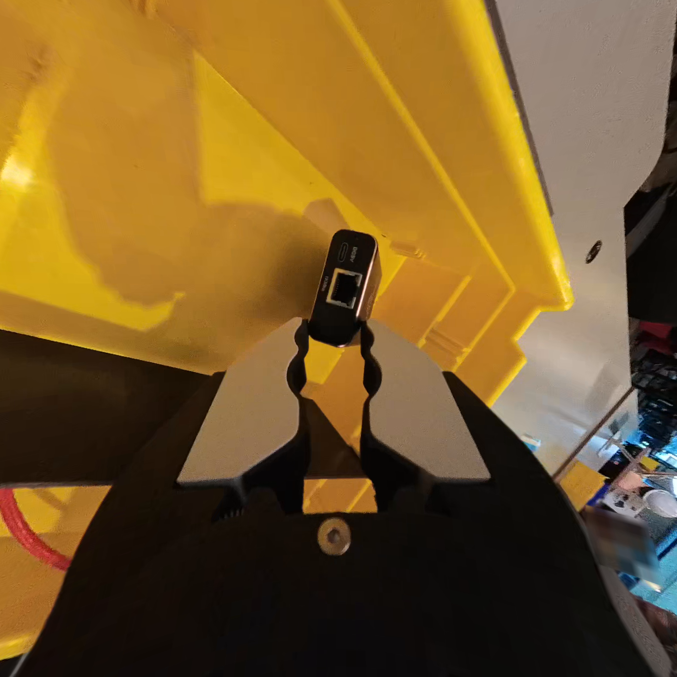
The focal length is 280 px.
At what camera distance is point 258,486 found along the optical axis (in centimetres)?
6.5

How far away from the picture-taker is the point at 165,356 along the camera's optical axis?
153 millimetres

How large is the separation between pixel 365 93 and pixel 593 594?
12.2 centimetres

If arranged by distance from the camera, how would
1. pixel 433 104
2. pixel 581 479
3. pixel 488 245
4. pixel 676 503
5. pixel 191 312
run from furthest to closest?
pixel 676 503
pixel 581 479
pixel 191 312
pixel 488 245
pixel 433 104

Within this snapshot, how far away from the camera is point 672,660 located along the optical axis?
82.59 inches

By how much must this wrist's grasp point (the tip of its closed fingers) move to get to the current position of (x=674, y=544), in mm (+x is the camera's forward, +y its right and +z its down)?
(2759, 3435, 2114)

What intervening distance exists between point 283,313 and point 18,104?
12.4 cm

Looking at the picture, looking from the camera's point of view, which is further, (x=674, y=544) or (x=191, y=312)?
(x=674, y=544)

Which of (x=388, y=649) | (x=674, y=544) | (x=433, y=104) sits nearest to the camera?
(x=388, y=649)

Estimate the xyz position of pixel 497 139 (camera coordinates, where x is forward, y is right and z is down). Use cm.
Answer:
(7.1, 4.0, -5.0)

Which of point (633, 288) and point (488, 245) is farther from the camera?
point (633, 288)

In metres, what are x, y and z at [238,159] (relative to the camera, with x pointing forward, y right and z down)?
(0.128, -0.045, -0.081)

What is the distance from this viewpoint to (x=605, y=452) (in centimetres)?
166.7

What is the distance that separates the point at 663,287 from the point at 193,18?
1267 millimetres

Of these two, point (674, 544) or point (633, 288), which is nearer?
point (633, 288)

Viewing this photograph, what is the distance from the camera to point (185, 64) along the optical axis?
0.11m

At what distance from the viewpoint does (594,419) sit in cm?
110.7

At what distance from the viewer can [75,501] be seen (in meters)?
0.17

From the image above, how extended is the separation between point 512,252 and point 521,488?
0.314 ft

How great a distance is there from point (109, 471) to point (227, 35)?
14.6 centimetres

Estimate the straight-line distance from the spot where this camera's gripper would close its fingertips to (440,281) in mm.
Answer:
85

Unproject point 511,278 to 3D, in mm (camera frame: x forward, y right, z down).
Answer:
(145, 88, -31)

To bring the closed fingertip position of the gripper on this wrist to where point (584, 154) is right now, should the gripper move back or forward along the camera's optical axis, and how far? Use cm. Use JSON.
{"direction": "forward", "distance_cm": 11.4}

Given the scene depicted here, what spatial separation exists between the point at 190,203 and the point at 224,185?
0.058ft

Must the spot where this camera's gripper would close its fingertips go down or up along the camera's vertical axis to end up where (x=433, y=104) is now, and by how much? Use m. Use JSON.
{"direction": "up", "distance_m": 0.053}

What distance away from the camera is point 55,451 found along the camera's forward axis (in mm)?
90

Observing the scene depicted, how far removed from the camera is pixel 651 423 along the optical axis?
410.8cm
